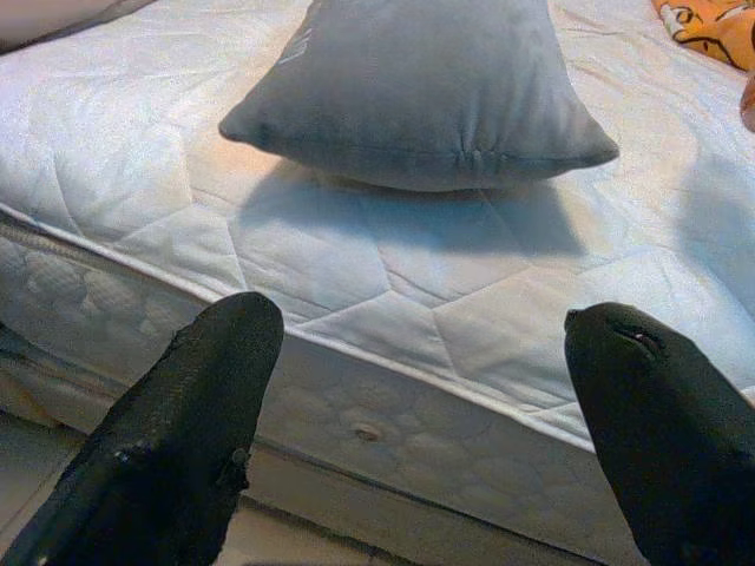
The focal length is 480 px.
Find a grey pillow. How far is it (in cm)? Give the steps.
Location: (415, 94)
Opposite edges: (248, 95), (576, 95)
Size in pixels = 576 - 248 = 328 px
True size ≈ 21.7 cm
Depth = focal length · true size / size in pixels = 480 · 21.7 / 328 = 31.8 cm
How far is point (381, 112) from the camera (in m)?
0.30
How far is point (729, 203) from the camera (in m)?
0.41
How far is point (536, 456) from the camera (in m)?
0.39
